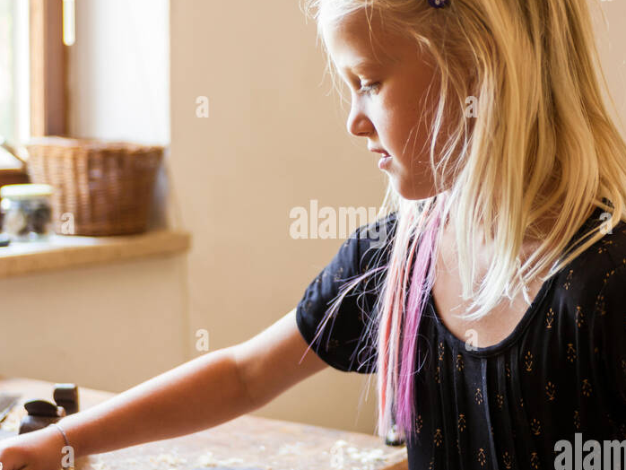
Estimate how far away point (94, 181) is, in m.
1.990
